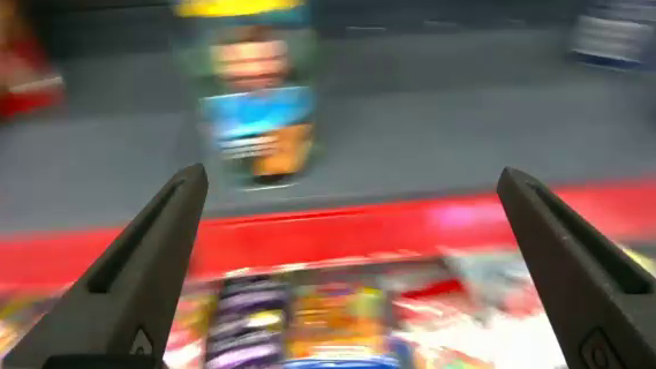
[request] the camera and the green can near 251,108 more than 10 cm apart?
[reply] yes
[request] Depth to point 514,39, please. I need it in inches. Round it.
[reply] 18 in
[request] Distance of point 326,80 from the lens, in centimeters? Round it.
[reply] 40 cm
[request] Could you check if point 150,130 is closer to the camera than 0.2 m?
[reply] no
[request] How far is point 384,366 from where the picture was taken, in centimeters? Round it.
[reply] 55 cm
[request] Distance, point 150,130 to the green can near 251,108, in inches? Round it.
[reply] 6 in
